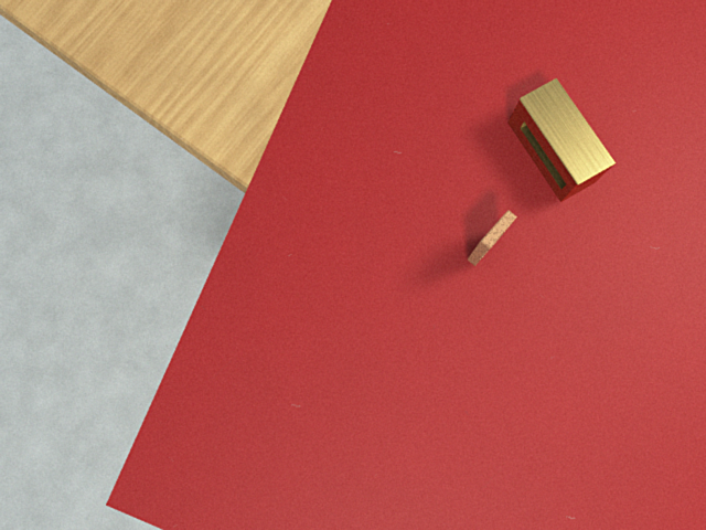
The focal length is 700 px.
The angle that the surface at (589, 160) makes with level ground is 0 degrees.
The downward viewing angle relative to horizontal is 78 degrees.
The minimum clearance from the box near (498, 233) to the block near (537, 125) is 5 cm.
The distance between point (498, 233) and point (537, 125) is 9 cm.
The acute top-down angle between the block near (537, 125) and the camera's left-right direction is 60 degrees.
